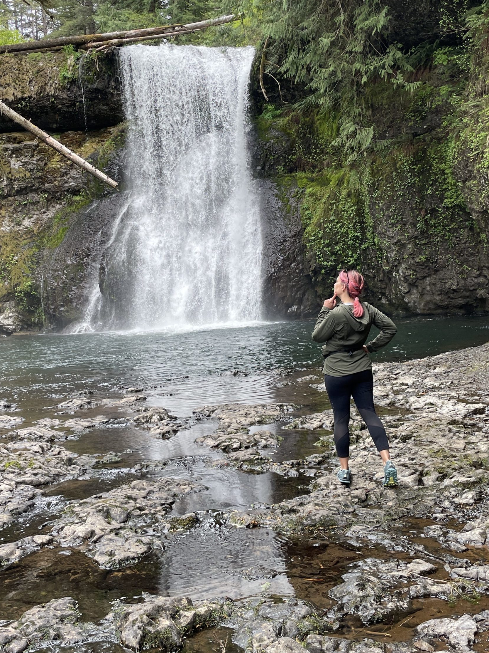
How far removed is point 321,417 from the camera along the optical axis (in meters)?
7.39

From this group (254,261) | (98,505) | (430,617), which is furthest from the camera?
(254,261)

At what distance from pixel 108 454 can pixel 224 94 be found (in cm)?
1956

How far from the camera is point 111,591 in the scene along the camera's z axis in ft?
11.8

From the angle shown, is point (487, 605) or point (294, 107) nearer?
point (487, 605)

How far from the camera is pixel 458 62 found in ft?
50.7

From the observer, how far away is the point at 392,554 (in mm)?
3757

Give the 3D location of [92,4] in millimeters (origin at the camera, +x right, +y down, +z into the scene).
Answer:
(-10479, -22251, 38027)

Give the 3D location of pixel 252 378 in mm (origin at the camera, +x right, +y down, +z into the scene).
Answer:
(151, 1008, 10794)

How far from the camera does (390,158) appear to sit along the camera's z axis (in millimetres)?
17600

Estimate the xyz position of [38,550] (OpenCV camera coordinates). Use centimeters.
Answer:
(-156, 169, 426)

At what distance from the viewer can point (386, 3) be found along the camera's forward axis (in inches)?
637

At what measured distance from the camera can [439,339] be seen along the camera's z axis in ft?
45.6

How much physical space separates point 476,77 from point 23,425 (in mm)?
13592

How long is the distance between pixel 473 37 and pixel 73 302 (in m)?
16.1

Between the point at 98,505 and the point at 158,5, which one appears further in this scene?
the point at 158,5

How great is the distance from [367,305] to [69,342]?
14.3 metres

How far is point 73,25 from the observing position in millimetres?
36274

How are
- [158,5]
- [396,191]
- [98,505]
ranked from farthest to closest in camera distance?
[158,5] → [396,191] → [98,505]

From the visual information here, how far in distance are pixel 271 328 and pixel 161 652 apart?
1501 centimetres

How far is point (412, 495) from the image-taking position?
4.70 meters

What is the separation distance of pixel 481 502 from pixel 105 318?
18354 millimetres
